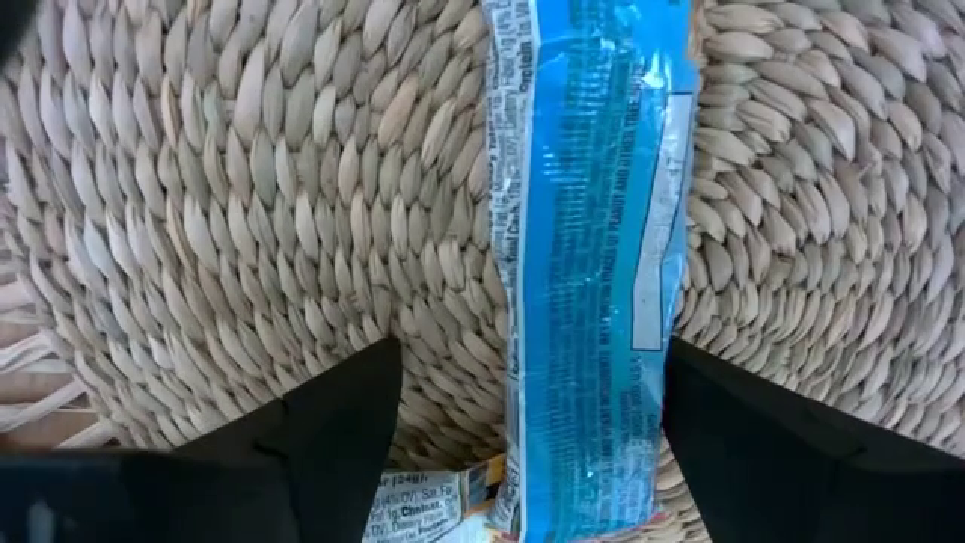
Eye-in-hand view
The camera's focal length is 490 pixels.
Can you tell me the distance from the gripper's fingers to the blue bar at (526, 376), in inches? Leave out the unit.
0.9
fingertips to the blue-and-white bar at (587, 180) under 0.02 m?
Nope.
